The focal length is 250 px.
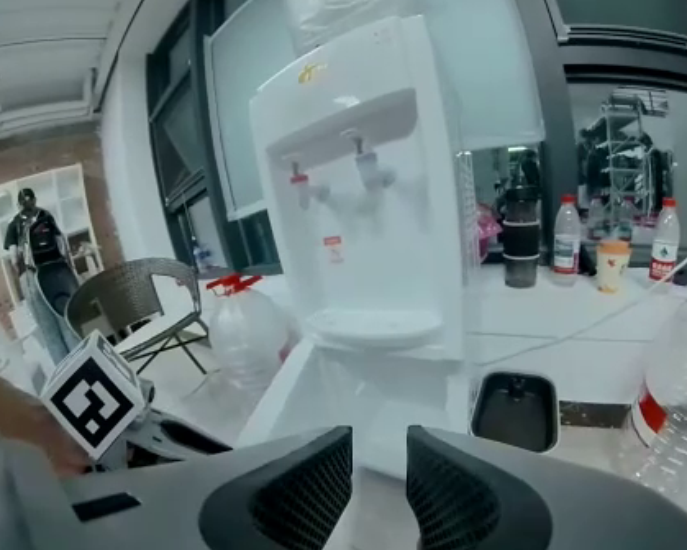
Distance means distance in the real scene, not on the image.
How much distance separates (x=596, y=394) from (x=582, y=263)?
0.369m

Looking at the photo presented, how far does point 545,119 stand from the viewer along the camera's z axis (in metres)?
0.506

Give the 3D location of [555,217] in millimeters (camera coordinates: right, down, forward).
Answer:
(585, -180, 544)

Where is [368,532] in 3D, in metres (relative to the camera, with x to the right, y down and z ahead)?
(0.027, 0.534, 0.361)

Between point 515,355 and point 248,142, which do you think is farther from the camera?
point 248,142

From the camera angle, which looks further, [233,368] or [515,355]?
[233,368]

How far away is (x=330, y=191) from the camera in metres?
0.368

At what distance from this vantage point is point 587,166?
51.5 cm

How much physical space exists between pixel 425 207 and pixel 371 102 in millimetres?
143

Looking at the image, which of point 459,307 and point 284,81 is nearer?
point 459,307

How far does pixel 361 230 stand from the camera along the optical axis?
0.359m

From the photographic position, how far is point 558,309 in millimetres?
435

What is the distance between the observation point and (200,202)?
1799mm

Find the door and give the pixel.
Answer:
(281, 385)

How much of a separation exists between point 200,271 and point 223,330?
4.827 ft

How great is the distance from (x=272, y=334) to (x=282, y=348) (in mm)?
64

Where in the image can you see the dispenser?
[359,192]

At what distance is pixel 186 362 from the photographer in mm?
1379

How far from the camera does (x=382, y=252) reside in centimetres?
34.9
